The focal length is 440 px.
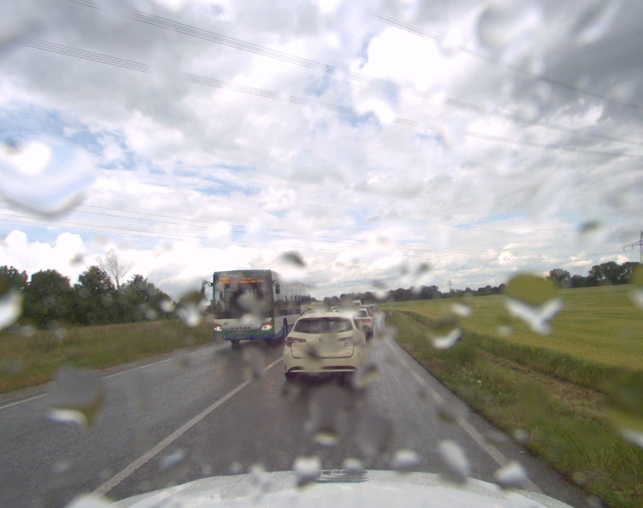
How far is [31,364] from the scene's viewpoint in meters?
13.2

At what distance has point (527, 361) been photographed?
14958 mm

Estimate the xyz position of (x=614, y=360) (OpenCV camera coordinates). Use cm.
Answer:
(802, 289, 1160)

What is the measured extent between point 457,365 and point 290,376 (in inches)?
140

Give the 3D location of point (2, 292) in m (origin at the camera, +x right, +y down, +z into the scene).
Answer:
(-53.09, 6.49, 72.66)

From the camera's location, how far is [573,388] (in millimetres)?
10663

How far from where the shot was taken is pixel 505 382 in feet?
27.7

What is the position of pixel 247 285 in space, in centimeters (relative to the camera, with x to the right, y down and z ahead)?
(-309, 134, 1817)

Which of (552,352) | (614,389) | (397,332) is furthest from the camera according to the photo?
(397,332)

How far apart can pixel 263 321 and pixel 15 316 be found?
72.2 meters

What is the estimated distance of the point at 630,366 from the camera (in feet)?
34.6

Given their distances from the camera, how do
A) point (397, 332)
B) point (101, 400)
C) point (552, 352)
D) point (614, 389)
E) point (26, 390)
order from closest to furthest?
point (101, 400), point (26, 390), point (614, 389), point (552, 352), point (397, 332)

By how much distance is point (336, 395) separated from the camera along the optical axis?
7672 millimetres

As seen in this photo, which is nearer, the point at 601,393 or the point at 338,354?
the point at 338,354

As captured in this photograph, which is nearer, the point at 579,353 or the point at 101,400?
the point at 101,400

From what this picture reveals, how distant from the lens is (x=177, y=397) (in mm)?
7559

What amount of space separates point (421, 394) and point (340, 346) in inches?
69.5

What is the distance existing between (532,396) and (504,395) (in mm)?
419

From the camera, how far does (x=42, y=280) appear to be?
79.2 meters

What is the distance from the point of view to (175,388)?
8.32 meters

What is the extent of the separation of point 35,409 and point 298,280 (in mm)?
17449

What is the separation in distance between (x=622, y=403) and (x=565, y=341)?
891cm
